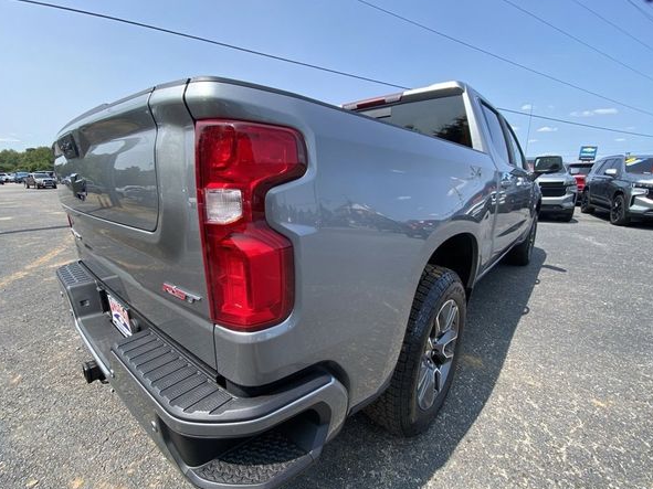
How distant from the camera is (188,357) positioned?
1262mm

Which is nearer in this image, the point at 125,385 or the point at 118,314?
the point at 125,385

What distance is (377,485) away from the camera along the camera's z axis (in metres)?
1.59

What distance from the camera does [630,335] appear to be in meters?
3.05

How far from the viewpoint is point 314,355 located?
3.77 ft

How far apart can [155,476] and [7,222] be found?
11.7 metres

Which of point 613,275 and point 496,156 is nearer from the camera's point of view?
point 496,156

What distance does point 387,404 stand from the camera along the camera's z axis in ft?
5.47

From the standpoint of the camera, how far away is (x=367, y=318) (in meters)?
1.32

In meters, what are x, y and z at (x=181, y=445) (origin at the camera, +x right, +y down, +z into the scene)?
(-0.45, 0.63, 1.06)

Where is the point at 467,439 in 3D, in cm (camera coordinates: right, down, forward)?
(76, 105, 186)

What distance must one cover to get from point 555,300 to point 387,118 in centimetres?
275

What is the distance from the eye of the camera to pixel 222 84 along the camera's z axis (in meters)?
0.95

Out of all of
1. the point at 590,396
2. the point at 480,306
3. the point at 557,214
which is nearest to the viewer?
the point at 590,396

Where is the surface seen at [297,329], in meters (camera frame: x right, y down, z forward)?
(-0.09, 0.27, 1.07)

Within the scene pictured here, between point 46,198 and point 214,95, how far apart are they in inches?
995

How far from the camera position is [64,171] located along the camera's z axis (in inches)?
81.6

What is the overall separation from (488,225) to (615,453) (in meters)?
1.47

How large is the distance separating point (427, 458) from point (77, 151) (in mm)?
2344

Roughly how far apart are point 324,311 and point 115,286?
119 cm

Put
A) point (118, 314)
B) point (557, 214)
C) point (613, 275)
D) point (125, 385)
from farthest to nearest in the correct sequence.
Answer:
point (557, 214) → point (613, 275) → point (118, 314) → point (125, 385)

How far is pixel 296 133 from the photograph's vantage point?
1.03 meters
